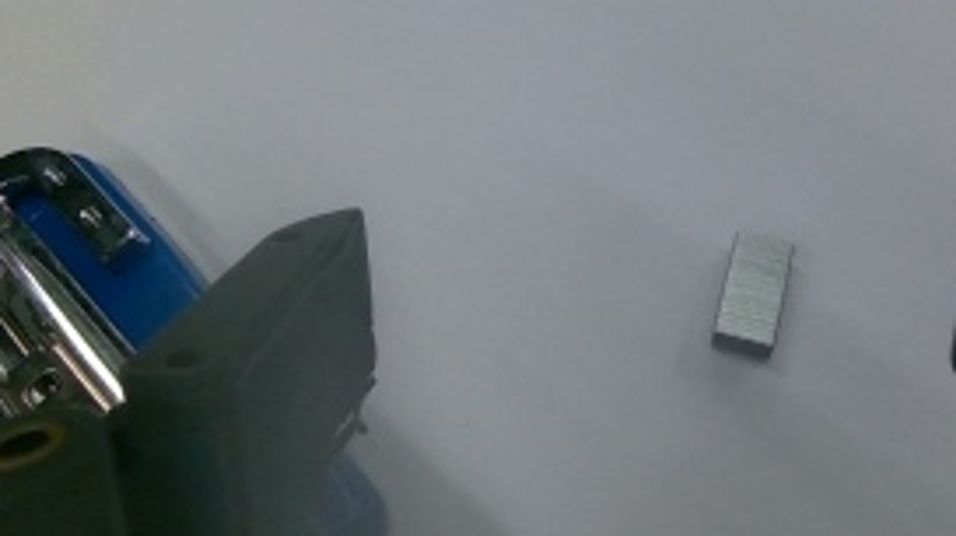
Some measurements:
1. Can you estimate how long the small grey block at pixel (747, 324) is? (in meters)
around 0.025 m
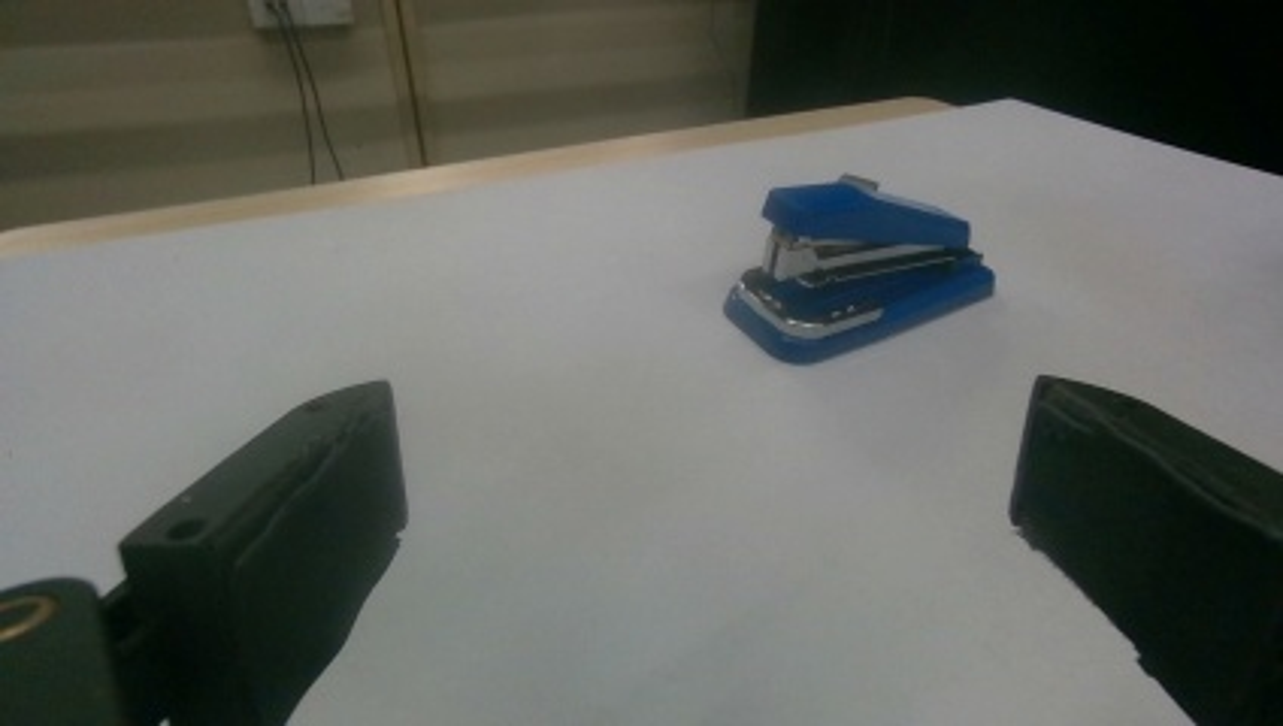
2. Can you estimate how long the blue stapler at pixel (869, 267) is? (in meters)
around 0.112 m
